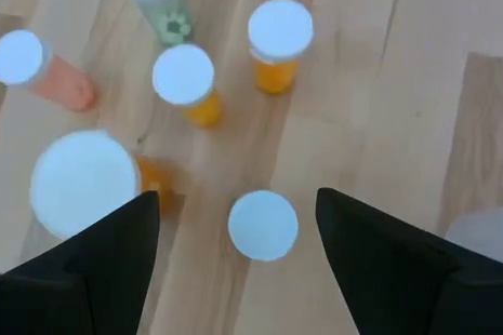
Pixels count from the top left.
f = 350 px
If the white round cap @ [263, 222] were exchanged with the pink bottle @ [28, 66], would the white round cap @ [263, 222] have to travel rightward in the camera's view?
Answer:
No.
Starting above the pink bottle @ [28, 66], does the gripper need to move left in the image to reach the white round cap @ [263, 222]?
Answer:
No.
